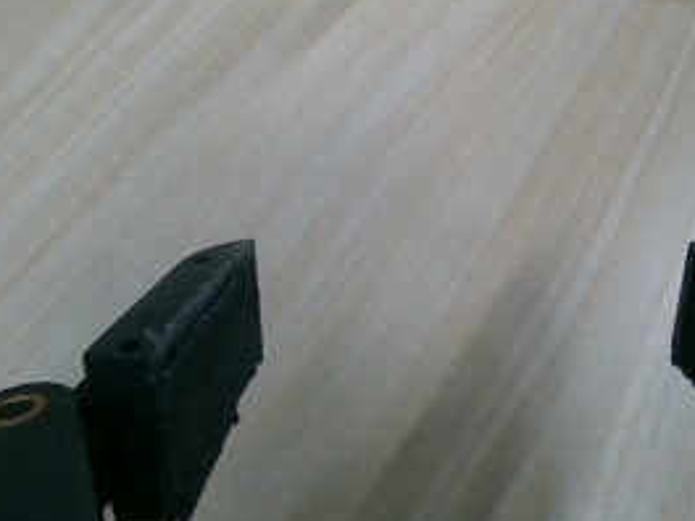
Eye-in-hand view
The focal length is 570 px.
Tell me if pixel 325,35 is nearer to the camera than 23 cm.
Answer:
yep
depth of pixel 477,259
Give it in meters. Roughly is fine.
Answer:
0.14 m
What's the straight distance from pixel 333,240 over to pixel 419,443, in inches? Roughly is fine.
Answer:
2 in
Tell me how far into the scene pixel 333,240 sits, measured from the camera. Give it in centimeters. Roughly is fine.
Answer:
14 cm
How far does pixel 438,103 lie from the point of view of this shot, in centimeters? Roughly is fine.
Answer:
15 cm
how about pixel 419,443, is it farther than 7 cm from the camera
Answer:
yep
